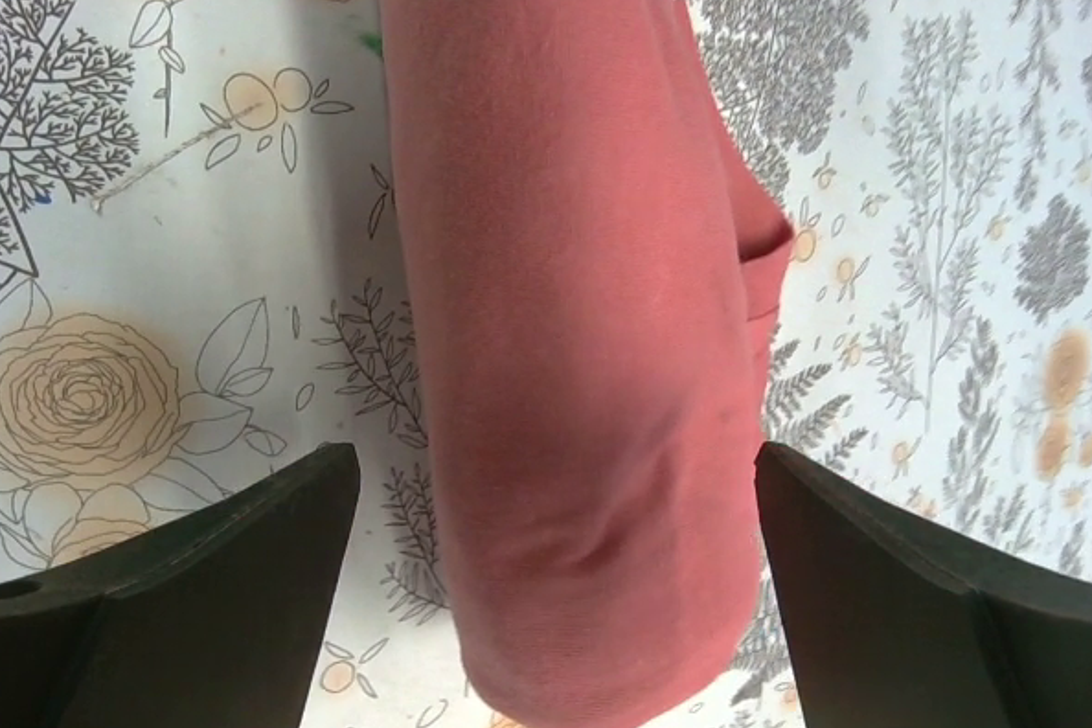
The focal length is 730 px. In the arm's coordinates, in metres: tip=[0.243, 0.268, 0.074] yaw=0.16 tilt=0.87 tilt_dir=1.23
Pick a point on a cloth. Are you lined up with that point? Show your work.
Cloth: at (594, 247)
Where the gripper would land, going straight down: (554, 459)
Error right in the image ≈ 0.002 m
Error up in the image ≈ 0.042 m
Image right, in the arm's axes = (cos(yaw), sin(yaw)) = (cos(0.16), sin(0.16)) = (0.987, 0.159)
Image up, in the arm's axes = (-sin(yaw), cos(yaw)) = (-0.159, 0.987)
Move = error right * image right + error up * image up = 0.002 * (0.987, 0.159) + 0.042 * (-0.159, 0.987) = (-0.005, 0.042) m
Target = tip + move = (0.243, 0.268) + (-0.005, 0.042) = (0.238, 0.310) m
Distance to move = sqrt((-0.005)^2 + 0.042^2) = 0.042 m
Lined up (within 0.02 m)? 0.042 >= 0.02, so no
